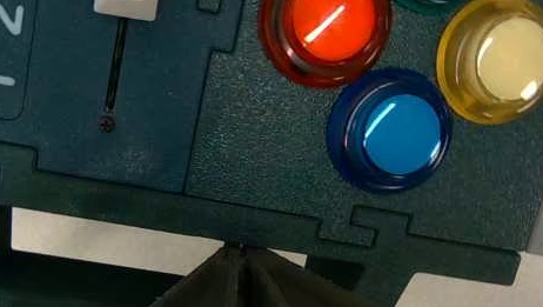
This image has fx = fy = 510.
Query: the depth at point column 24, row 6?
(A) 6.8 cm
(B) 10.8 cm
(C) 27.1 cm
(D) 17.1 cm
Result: (B) 10.8 cm
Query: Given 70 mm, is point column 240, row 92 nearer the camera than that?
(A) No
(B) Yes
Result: (A) No
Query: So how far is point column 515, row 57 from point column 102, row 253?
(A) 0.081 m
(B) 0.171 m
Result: (B) 0.171 m
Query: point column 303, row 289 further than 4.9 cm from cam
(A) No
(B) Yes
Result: (B) Yes
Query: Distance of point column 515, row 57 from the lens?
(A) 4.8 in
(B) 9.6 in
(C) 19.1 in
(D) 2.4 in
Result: (A) 4.8 in
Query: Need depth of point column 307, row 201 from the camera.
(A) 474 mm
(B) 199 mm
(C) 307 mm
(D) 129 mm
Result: (D) 129 mm
